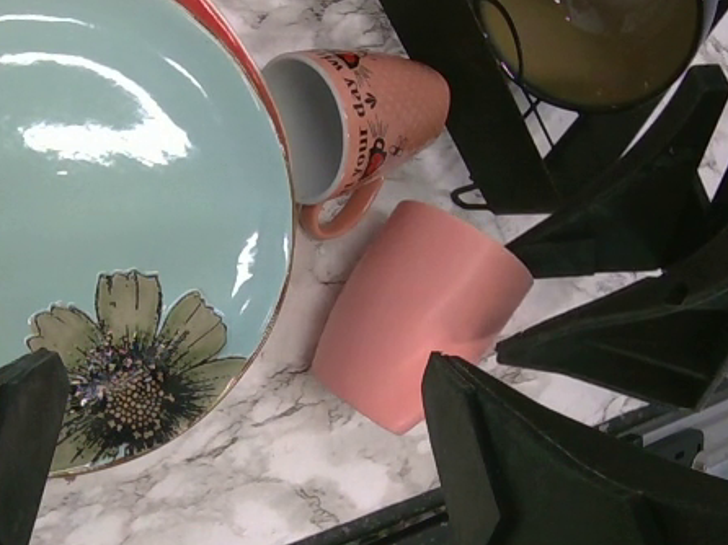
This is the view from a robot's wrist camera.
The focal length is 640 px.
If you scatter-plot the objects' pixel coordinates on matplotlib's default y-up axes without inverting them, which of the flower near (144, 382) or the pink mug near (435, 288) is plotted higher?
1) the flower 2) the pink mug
1) the flower
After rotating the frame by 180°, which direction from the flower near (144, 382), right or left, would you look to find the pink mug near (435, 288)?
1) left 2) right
1) left
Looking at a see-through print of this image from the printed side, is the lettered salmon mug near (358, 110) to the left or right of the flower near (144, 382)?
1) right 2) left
1) right
